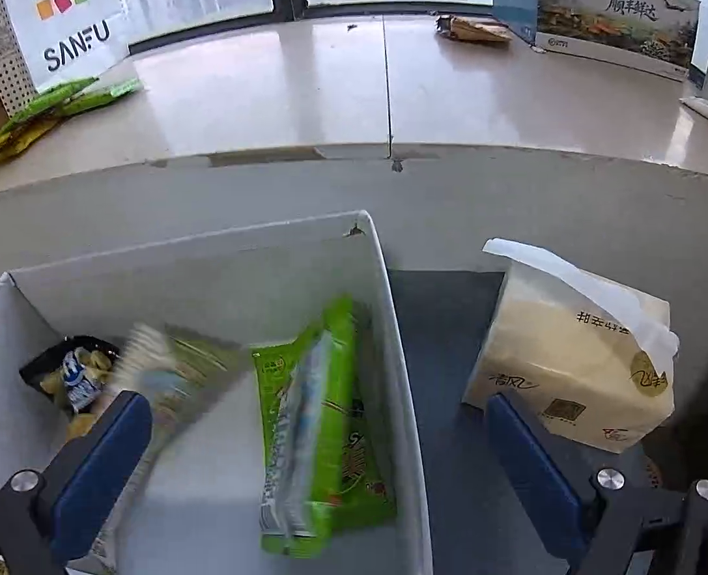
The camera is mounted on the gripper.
Query: Is pixel (346,473) at a shallower depth than pixel (195,394)? True or false?
Result: true
Query: Are the camera and pixel (199,523) separated by more than 9 cm? True or false?
Result: true
Query: From this vantage point, how far off is pixel (280,386)? Report lengths in centimeters.
Result: 28.1 cm
Query: How far from the camera would you say pixel (320,286) is? Report lengths in centimeters.
Result: 27.0 cm
